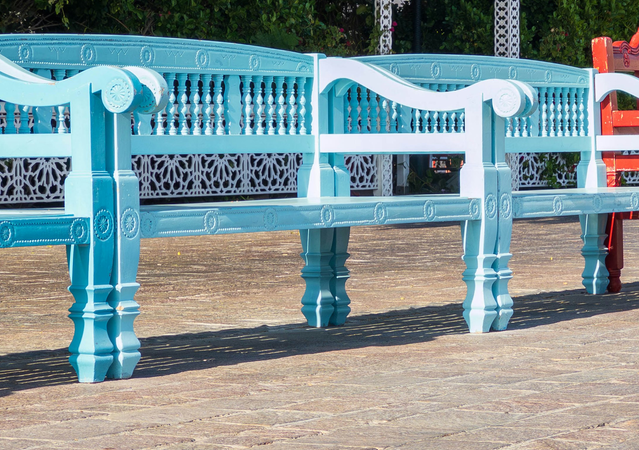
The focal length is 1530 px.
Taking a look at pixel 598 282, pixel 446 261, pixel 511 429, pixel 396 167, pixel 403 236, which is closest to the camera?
pixel 511 429

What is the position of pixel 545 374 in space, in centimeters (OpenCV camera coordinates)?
(71, 47, 479)

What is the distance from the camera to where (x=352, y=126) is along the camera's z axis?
651 cm

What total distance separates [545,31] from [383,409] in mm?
14503

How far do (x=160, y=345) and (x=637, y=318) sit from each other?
2011 mm

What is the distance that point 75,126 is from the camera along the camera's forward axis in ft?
15.2

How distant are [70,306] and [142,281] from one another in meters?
1.72

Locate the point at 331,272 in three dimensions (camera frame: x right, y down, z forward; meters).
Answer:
(0.05, 0.20, 6.34)

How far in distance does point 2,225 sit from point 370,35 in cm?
1296

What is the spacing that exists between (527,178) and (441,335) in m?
11.8

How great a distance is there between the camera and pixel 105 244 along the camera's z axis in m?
4.65

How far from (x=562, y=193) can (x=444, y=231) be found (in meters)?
6.55

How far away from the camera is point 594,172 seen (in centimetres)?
750

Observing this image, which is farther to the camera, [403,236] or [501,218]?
[403,236]

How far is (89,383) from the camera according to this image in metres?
4.73

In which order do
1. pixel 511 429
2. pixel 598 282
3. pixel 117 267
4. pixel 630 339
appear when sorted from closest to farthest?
pixel 511 429
pixel 117 267
pixel 630 339
pixel 598 282

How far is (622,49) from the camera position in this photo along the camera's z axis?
25.1 feet

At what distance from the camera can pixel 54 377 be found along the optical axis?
4.91m

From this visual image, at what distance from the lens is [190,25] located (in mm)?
15337

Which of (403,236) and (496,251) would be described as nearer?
(496,251)

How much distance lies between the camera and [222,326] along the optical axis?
639 cm

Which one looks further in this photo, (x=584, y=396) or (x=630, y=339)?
(x=630, y=339)

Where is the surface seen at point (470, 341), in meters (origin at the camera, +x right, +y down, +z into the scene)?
(0.56, 0.43, 5.65)
